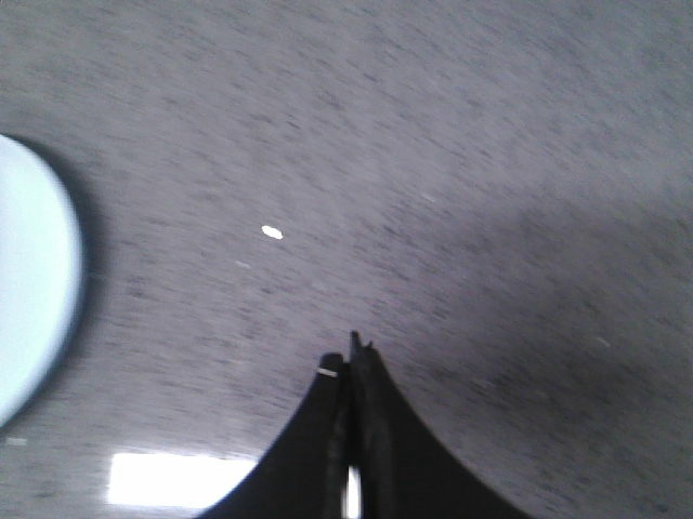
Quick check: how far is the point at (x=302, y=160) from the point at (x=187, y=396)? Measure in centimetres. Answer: ~13.5 centimetres
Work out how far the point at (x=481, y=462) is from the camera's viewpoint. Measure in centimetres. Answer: ~24.5 centimetres
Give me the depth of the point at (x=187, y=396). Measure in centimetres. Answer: ~26.6 centimetres
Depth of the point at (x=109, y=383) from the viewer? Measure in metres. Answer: ~0.272 metres
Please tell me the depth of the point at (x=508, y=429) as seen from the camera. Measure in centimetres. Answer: ~24.7 centimetres
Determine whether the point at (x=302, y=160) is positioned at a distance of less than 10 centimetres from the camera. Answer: No
